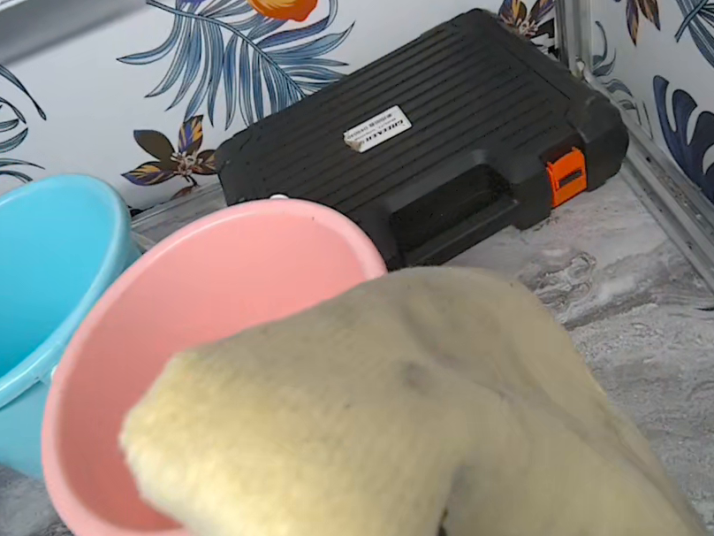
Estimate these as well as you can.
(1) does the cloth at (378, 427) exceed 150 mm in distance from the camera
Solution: Nope.
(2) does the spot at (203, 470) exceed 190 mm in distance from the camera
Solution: Nope.
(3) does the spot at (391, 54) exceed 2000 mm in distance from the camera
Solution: Nope.
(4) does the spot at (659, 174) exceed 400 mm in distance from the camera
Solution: Yep.
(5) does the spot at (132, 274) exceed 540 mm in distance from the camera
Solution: Nope.
